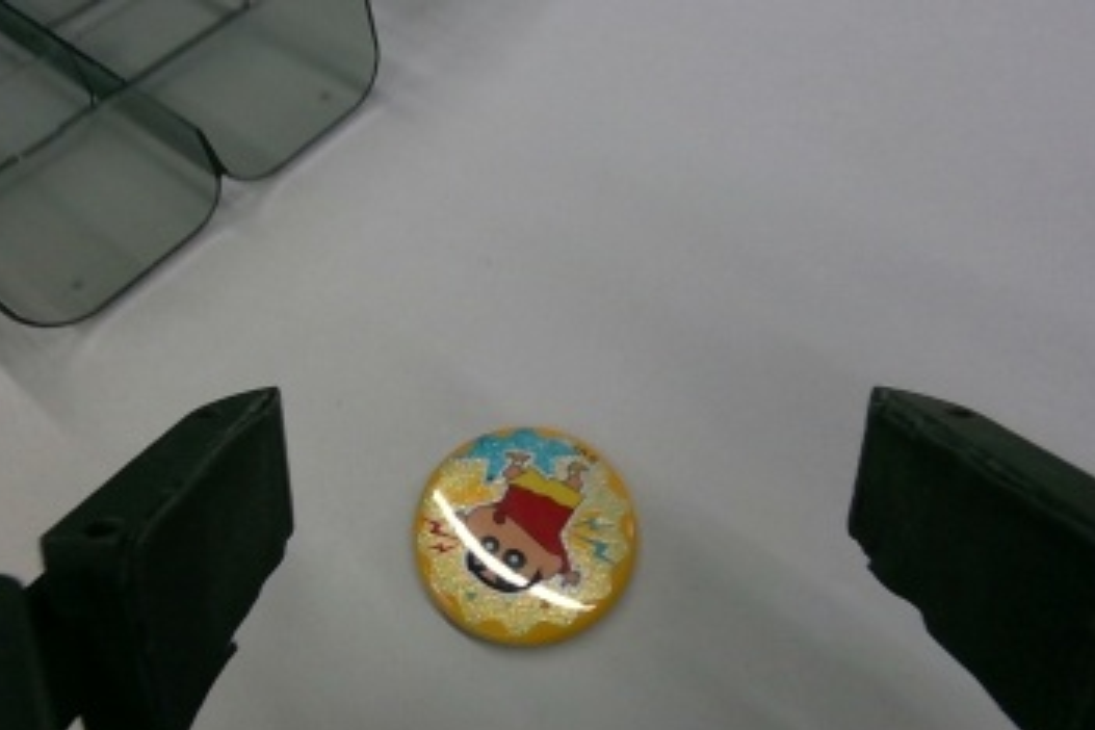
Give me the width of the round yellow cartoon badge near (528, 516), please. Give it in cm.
It measures about 4.3 cm.
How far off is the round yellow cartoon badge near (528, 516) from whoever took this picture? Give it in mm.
It's about 133 mm away.
